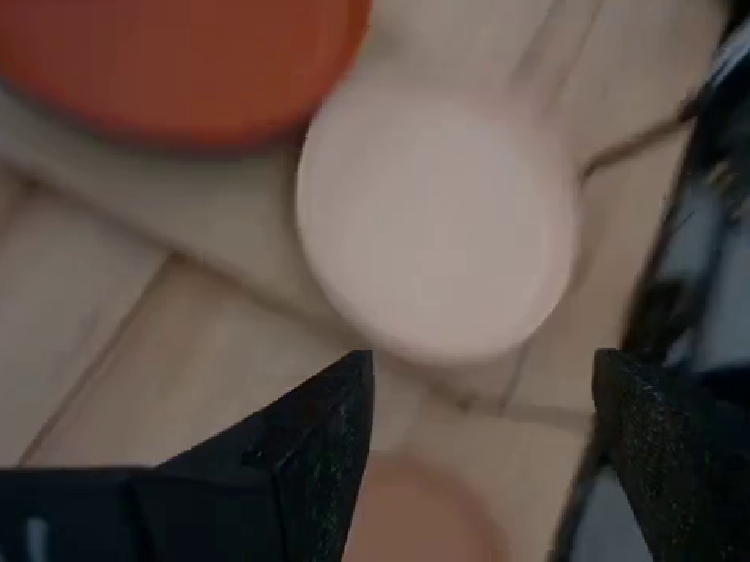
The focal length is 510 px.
- finger-to-cream plate @ (439, 219) gap: 0.24 m
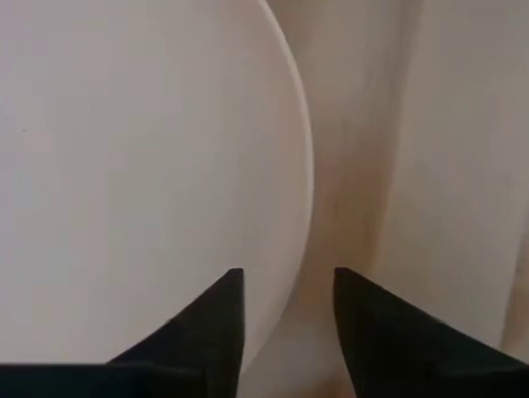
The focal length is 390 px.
- finger-to-plate @ (83, 178) gap: 0.07 m
